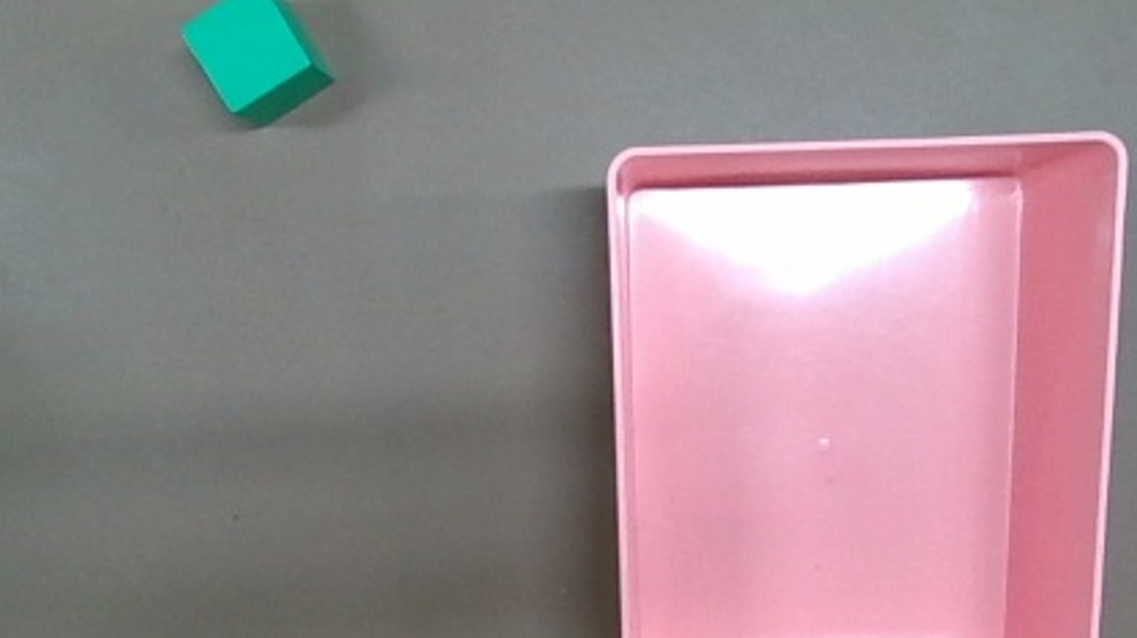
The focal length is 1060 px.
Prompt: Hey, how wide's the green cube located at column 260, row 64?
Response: about 54 mm

